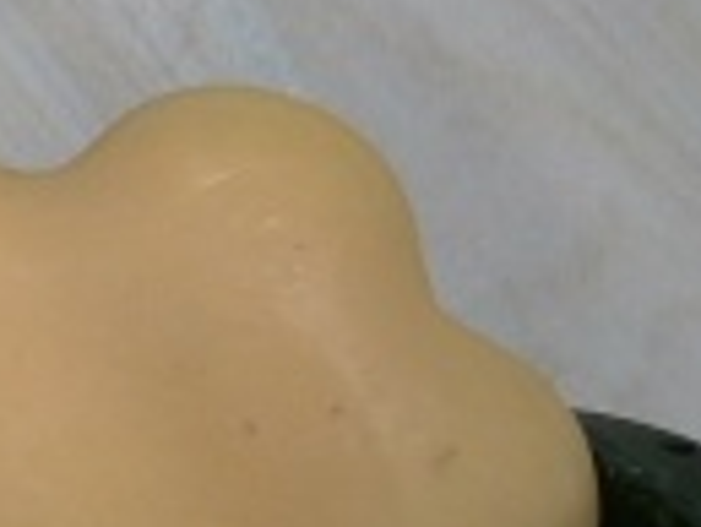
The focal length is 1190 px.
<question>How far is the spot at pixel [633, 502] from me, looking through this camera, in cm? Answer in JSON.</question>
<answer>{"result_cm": 8.9}</answer>
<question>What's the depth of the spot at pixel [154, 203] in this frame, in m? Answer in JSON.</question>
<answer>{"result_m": 0.079}</answer>
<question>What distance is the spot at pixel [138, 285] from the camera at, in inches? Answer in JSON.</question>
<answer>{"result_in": 3.0}</answer>
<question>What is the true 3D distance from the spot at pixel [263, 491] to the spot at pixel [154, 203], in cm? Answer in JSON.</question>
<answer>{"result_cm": 2.0}</answer>
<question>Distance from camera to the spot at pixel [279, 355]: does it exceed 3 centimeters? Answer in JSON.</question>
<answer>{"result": true}</answer>
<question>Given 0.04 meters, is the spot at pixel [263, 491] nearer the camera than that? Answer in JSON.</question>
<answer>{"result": false}</answer>
